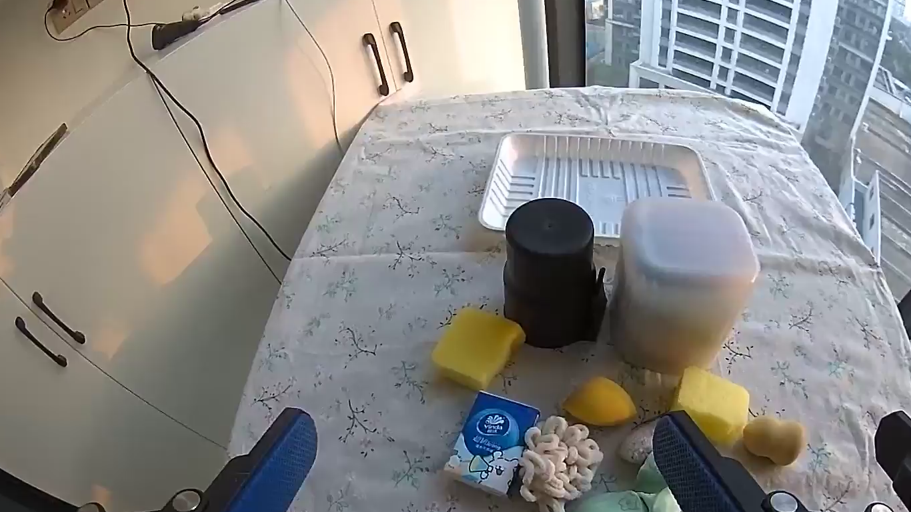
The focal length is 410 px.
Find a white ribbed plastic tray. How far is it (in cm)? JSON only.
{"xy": [596, 182], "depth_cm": 50.4}
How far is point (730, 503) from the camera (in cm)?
7.0
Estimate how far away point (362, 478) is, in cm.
32.2
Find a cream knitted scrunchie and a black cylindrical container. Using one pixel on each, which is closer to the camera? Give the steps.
Cream knitted scrunchie: at (557, 465), depth ≈ 27.7 cm
Black cylindrical container: at (549, 272), depth ≈ 30.5 cm
Comparison: 27.7 < 30.5
Closer: cream knitted scrunchie
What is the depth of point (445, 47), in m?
0.734
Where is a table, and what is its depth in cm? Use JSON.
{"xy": [819, 285], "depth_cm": 37.0}
